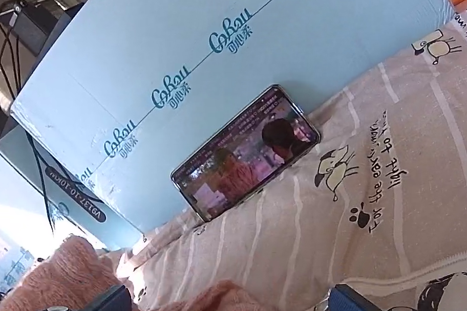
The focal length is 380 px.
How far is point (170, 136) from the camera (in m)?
0.41
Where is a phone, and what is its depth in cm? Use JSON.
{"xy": [272, 132], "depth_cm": 38.4}
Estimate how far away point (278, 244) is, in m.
0.28
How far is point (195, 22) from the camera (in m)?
0.35
